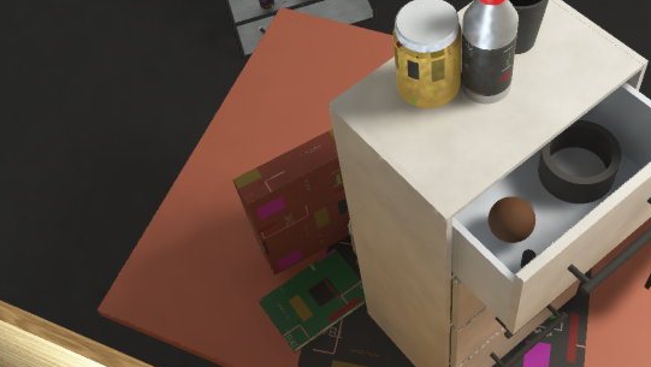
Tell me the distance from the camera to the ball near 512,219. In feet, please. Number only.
3.2
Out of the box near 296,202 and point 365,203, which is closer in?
point 365,203
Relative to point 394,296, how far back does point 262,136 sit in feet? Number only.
1.6
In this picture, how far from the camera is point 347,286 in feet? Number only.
5.0
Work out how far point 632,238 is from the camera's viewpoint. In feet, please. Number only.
5.0
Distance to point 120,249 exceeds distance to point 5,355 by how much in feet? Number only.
4.9
